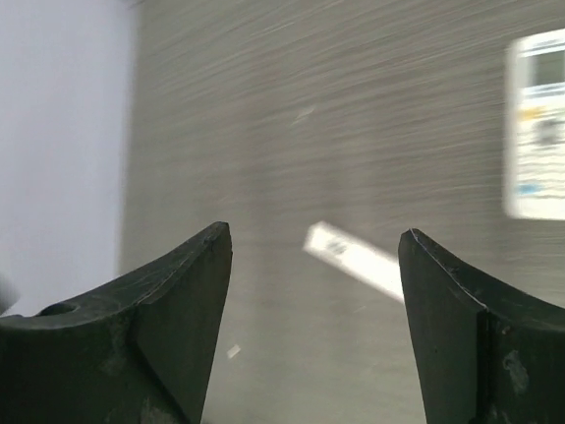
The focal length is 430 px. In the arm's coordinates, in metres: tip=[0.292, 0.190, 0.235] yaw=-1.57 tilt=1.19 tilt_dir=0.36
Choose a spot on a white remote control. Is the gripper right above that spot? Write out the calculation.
White remote control: pixel (553, 84)
Going straight down, the gripper lands at: (516, 251)
Gap right in the image ≈ 0.040 m
Gap up in the image ≈ 0.113 m
Image right, in the arm's axes = (cos(yaw), sin(yaw)) = (cos(-1.57), sin(-1.57)) = (0.001, -1.000)
Image up, in the arm's axes = (-sin(yaw), cos(yaw)) = (1.000, 0.001)
Move = gap right * image right + gap up * image up = 0.040 * (0.001, -1.000) + 0.113 * (1.000, 0.001) = (0.113, -0.040) m
New position = tip + move = (0.292, 0.190) + (0.113, -0.040) = (0.405, 0.150) m
Distance to move = sqrt(0.113^2 + (-0.040)^2) = 0.120 m
Lined up (within 0.02 m)? 0.120 >= 0.02, so no
